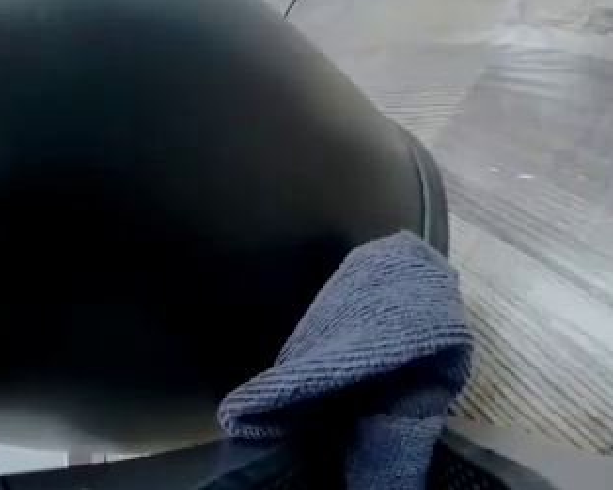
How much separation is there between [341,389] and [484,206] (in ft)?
0.315

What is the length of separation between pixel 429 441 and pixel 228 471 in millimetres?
55

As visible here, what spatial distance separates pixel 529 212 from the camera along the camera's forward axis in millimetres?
95

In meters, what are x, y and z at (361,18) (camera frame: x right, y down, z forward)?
(0.047, -0.249, 0.282)

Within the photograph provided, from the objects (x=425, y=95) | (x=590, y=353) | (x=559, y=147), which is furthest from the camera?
(x=425, y=95)

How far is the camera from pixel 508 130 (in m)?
0.113

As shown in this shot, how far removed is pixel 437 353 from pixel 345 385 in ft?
0.081

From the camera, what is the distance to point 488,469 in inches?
1.93

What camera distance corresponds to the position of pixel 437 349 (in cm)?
6.3

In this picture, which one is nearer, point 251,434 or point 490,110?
point 251,434

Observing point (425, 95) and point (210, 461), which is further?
point (425, 95)

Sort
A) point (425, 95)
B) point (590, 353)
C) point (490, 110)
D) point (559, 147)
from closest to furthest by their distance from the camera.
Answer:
point (590, 353)
point (559, 147)
point (490, 110)
point (425, 95)

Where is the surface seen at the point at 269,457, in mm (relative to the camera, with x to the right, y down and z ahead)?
(-12, 56, 69)

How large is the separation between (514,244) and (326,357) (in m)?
0.085

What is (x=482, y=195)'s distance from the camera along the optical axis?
0.114 m

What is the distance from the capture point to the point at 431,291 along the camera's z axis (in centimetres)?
7.1

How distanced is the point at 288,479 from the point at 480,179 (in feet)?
0.447

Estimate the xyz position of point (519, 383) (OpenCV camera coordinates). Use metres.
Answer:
(0.072, 0.048, 0.078)

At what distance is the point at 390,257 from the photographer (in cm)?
8.0

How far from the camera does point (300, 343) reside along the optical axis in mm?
80

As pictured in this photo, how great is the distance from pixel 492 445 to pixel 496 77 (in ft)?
0.559

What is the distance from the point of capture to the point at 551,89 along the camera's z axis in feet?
0.328
